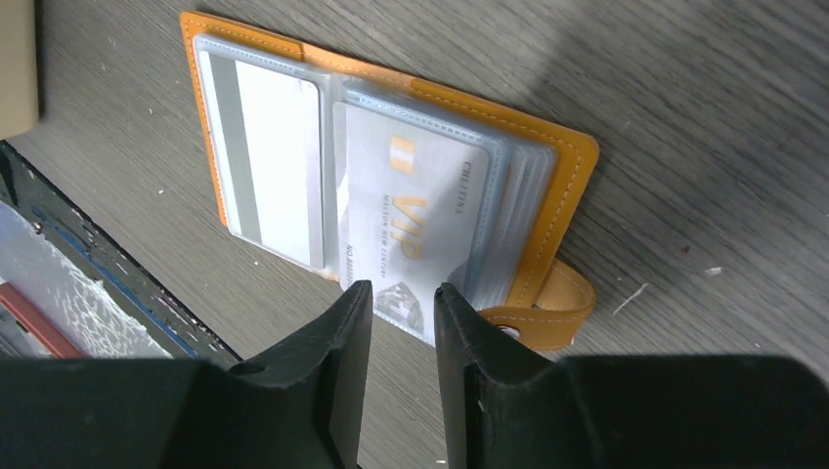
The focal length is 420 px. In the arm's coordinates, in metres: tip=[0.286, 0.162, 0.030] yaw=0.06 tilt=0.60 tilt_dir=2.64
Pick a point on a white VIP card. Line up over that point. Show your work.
White VIP card: at (415, 178)
Going straight down, the gripper lands at: (412, 278)
Offset right in the image ≈ 0.003 m
Offset up in the image ≈ 0.041 m
Image right, in the arm's axes = (cos(yaw), sin(yaw)) = (cos(0.06), sin(0.06)) = (0.998, 0.060)
Image up, in the arm's axes = (-sin(yaw), cos(yaw)) = (-0.060, 0.998)
Move = offset right × image right + offset up × image up = 0.003 × (0.998, 0.060) + 0.041 × (-0.060, 0.998) = (0.001, 0.041) m
Target = tip + move = (0.286, 0.162) + (0.001, 0.041) = (0.287, 0.203) m
Distance to move = √(0.001² + 0.041²) = 0.041 m
Lined up already (within 0.02 m)? 0.041 ≥ 0.02, so no
